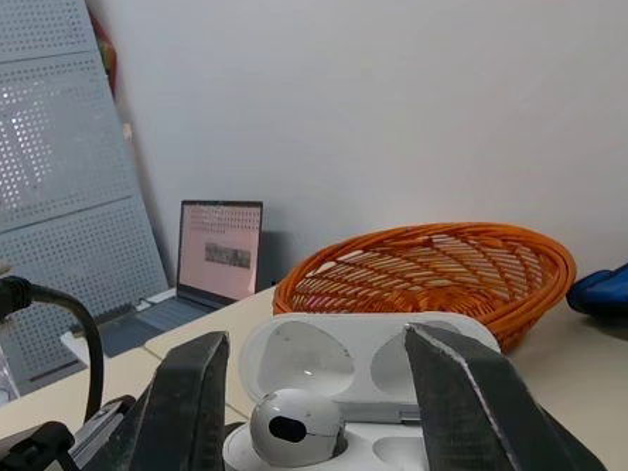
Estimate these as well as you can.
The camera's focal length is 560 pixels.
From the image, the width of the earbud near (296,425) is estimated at 19 millimetres.
